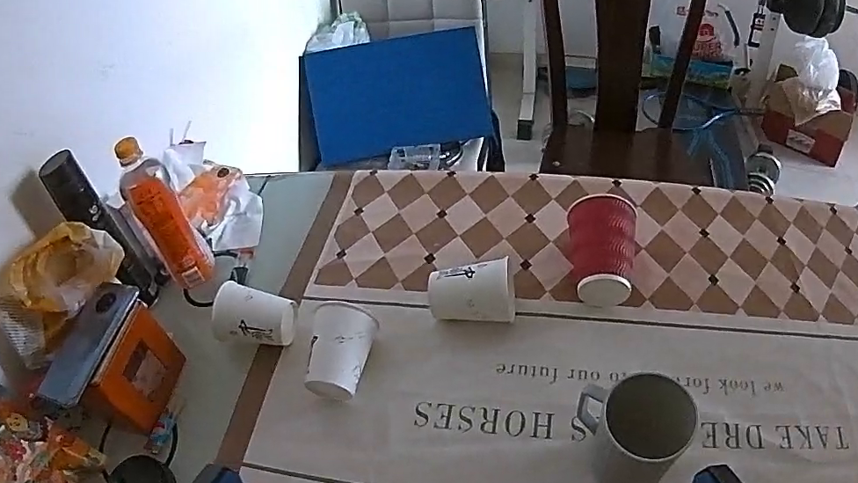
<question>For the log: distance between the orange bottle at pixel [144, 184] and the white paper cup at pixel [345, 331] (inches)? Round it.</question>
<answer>about 12 in</answer>
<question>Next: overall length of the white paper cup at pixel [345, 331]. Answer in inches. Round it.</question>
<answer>about 4 in</answer>
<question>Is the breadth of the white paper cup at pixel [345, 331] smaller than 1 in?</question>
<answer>no</answer>
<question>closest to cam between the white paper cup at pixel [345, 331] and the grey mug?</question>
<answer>the grey mug</answer>
